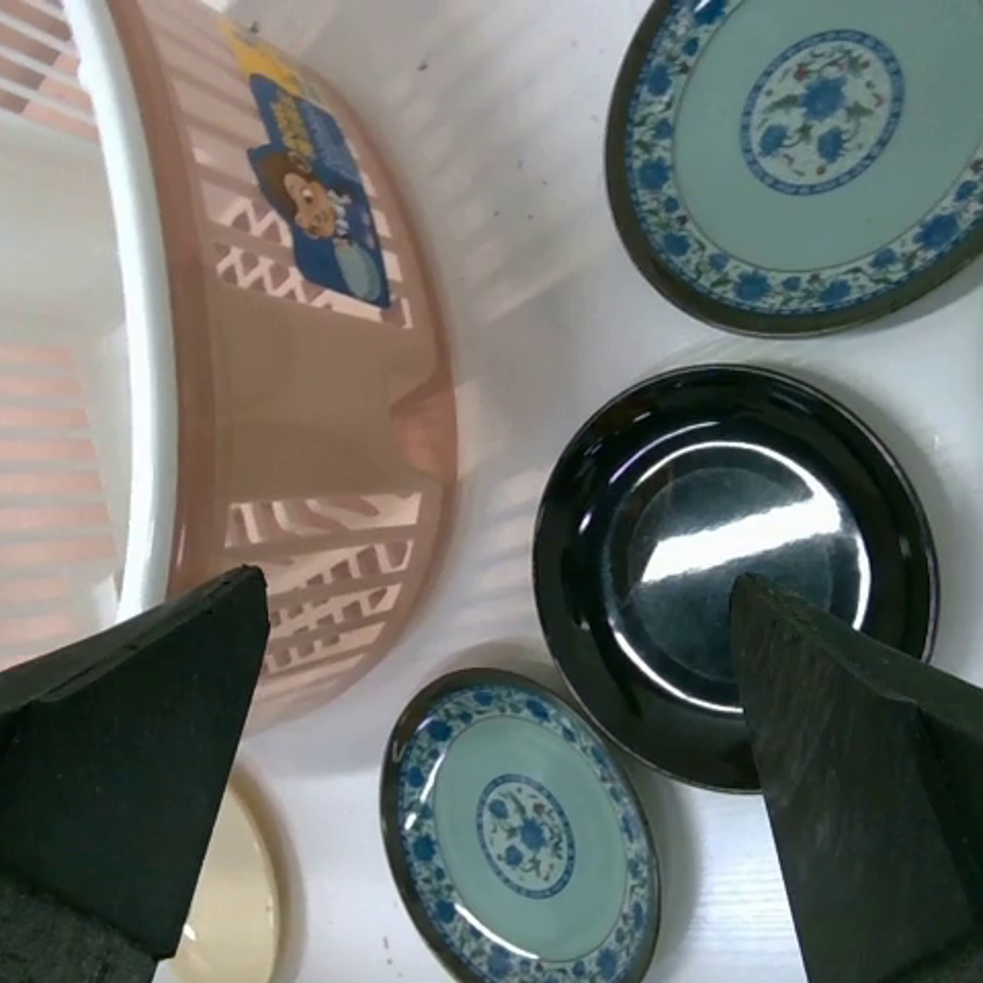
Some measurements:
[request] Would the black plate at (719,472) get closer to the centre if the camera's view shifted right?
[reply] yes
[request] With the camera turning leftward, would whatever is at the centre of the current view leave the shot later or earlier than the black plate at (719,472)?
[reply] later
